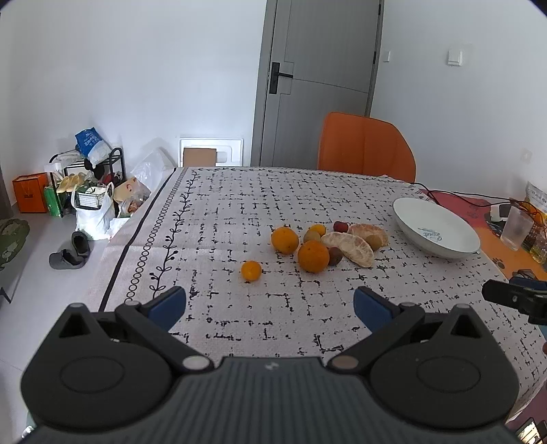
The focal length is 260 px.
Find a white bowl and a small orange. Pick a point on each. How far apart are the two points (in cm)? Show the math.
White bowl: at (439, 232), depth: about 46.3 cm
Small orange: at (314, 258), depth: about 32.2 cm
Difference across the image: about 31.0 cm
Depth difference = 46.3 - 32.2 = 14.1 cm
Straight-line distance = sqrt(difference across the image^2 + depth difference^2) = sqrt(31.0^2 + 14.1^2) = 34.1 cm
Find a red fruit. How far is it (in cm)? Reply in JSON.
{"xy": [341, 227], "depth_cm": 41.7}
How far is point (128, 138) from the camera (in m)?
1.646
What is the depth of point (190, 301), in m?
0.266
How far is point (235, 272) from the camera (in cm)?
32.2
